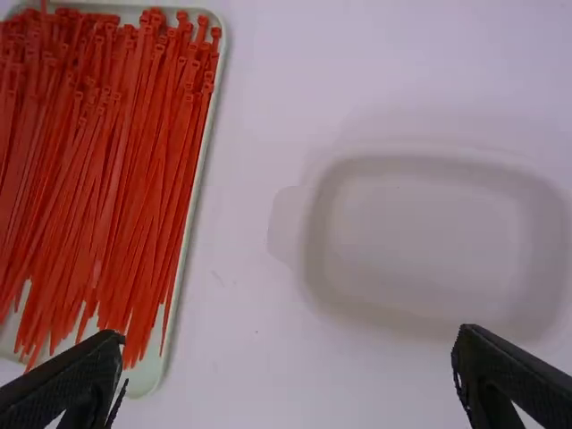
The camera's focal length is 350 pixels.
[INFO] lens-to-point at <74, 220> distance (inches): 14
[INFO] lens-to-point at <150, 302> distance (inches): 13
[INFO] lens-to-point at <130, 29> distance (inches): 14
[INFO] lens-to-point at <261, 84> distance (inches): 13
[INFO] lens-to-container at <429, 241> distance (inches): 11
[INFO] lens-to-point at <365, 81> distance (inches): 12
